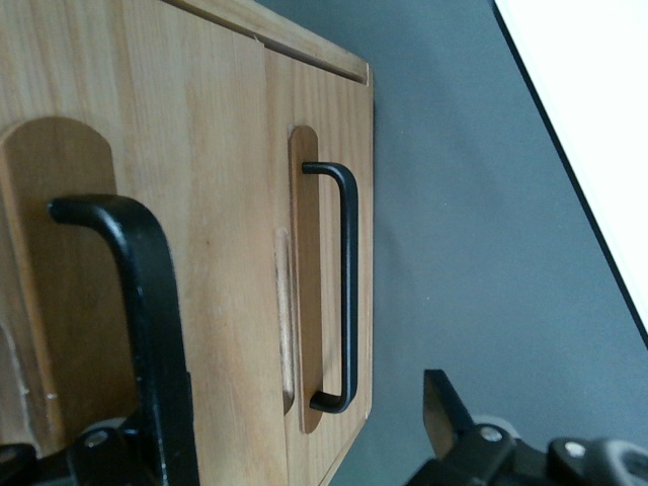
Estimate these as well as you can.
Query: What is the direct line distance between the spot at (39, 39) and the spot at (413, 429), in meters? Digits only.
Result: 0.420
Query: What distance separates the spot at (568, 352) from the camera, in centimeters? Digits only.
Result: 31.8
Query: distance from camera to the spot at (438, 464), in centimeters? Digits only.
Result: 7.8
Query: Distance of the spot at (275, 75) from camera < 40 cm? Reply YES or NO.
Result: YES
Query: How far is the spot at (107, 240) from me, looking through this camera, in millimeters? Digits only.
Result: 99
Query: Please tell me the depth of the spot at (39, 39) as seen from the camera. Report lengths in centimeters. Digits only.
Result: 10.5
